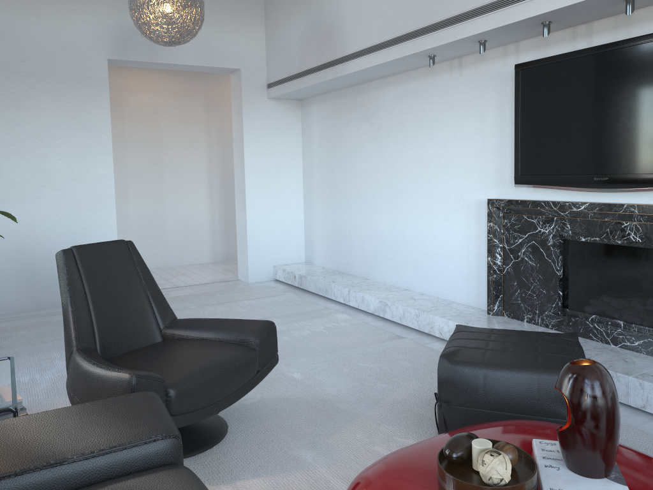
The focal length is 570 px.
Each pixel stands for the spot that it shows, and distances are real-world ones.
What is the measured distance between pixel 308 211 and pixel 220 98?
7.27ft

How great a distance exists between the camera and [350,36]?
440cm

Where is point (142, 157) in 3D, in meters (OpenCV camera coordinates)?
(-2.21, -0.78, 6.78)

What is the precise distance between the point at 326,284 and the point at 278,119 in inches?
75.6

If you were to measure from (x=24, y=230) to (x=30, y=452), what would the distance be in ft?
12.6

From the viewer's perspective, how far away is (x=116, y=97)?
6.59 metres

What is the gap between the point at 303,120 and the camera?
598 centimetres

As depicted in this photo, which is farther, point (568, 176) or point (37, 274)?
point (37, 274)

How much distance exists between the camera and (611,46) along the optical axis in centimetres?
282

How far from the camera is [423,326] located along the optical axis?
12.6 ft

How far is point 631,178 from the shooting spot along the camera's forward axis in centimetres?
278

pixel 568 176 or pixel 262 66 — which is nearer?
pixel 568 176

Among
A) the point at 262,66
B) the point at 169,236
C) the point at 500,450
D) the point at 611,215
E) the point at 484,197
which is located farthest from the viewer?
the point at 169,236

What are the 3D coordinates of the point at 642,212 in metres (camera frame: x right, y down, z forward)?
(1.56, -0.05, 2.79)

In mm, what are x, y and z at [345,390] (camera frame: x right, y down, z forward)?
(96, 859, 2895)

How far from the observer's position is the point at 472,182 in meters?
3.89

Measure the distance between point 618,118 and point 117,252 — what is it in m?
2.53

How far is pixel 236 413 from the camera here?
2.62 m

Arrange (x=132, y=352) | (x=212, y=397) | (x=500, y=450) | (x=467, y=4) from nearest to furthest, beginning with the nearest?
1. (x=500, y=450)
2. (x=212, y=397)
3. (x=132, y=352)
4. (x=467, y=4)

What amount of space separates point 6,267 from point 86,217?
29.6 inches

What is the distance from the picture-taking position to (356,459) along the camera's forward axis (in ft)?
7.14

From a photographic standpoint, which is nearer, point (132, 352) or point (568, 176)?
point (132, 352)

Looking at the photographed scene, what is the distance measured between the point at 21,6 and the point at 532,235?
4.39m
